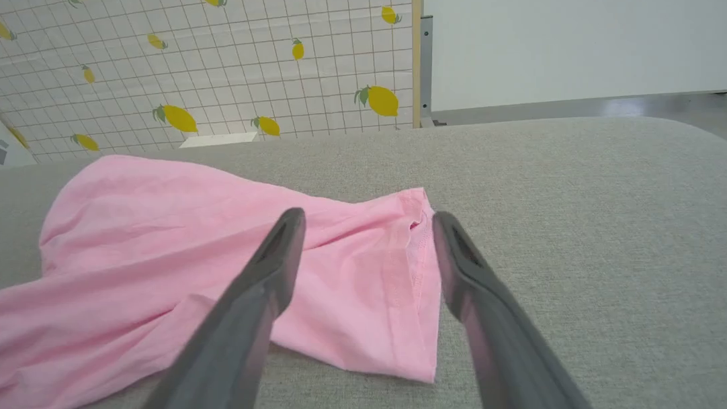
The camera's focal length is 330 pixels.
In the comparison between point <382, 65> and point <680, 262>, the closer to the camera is point <680, 262>.
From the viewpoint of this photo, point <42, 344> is 197 mm away.
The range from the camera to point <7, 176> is 449 mm.
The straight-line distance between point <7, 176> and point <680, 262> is 766 mm.
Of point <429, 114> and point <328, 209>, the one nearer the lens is point <328, 209>.
